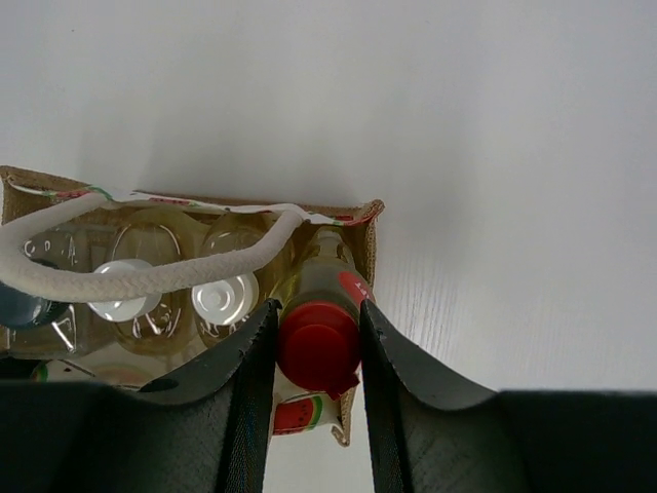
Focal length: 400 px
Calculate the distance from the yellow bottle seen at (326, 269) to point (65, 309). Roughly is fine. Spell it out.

fourteen centimetres

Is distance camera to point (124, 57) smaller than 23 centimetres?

no

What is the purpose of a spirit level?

A spirit level is used to check whether a surface is perfectly horizontal or vertical.

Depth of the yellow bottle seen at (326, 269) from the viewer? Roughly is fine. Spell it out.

seventeen centimetres

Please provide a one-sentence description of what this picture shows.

A black two-fingered gripper is positioned around a red-capped bottle in a woven container that holds several other bottles and has a rope handle, all against a plain pale surface.

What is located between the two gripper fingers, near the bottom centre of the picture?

A bottle with a red cap

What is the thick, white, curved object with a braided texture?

A rope handle

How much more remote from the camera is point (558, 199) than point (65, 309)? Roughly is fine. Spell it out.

seventeen centimetres

